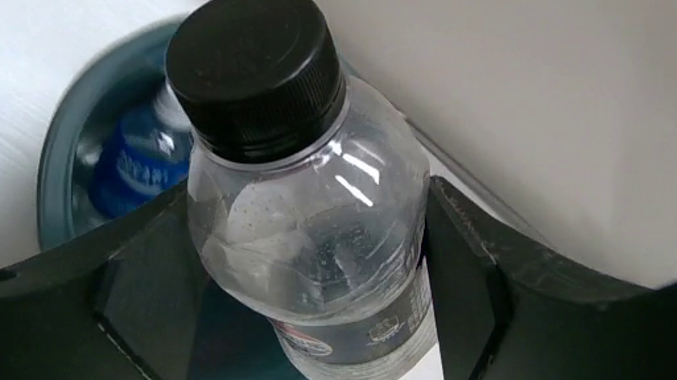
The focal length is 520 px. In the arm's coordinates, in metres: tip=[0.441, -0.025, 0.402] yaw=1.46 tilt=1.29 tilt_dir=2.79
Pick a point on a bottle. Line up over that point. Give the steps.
Bottle: pixel (310, 168)
Going straight down, the gripper lands at: (318, 184)
Gap right in the image ≈ -0.029 m
Gap up in the image ≈ -0.006 m (measured parallel to the ground, though from here the point appears above the landing spot)
Image right, in the arm's axes = (cos(yaw), sin(yaw)) = (cos(1.46), sin(1.46)) = (0.111, 0.994)
Image up, in the arm's axes = (-sin(yaw), cos(yaw)) = (-0.994, 0.111)
Move = gap right · image right + gap up · image up = -0.029 · (0.111, 0.994) + (-0.006) · (-0.994, 0.111) = (0.003, -0.029) m
New position = tip + move = (0.441, -0.025) + (0.003, -0.029) = (0.444, -0.054) m
Length of the move = √(0.003² + (-0.029)²) = 0.029 m
Already lined up (within 0.02 m)? 0.029 ≥ 0.02, so no
